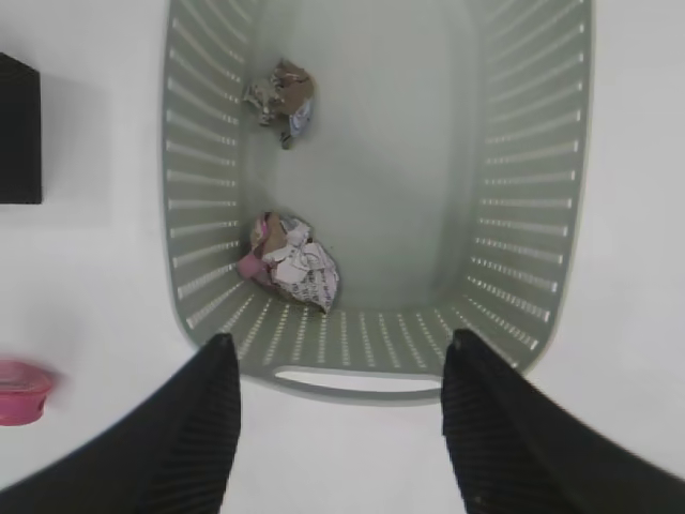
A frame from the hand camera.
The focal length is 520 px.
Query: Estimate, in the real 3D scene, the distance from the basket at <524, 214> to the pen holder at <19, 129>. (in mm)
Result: 244
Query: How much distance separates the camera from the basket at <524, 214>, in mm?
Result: 235
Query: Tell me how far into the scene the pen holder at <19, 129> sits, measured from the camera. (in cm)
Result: 25.9
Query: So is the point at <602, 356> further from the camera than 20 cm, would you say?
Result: yes
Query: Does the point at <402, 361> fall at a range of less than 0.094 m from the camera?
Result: no
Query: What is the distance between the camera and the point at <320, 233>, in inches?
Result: 11.2
